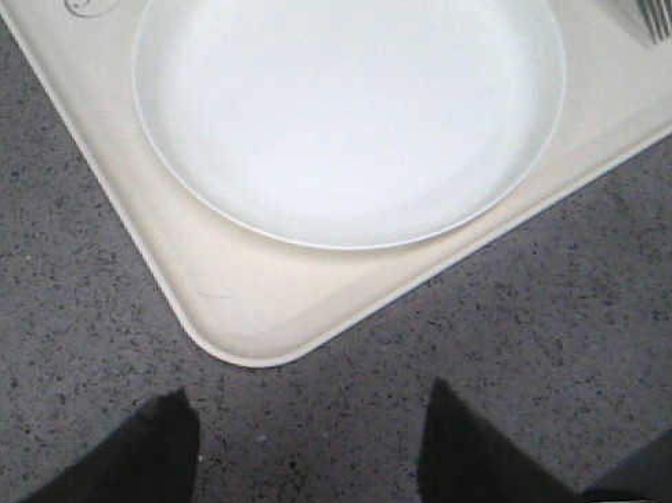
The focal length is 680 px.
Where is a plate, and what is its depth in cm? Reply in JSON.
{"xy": [338, 119], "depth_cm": 30.3}
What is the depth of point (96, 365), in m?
0.266
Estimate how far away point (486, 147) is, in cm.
29.6
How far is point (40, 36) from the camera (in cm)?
32.3
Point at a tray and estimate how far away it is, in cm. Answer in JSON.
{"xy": [260, 300], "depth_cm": 27.4}
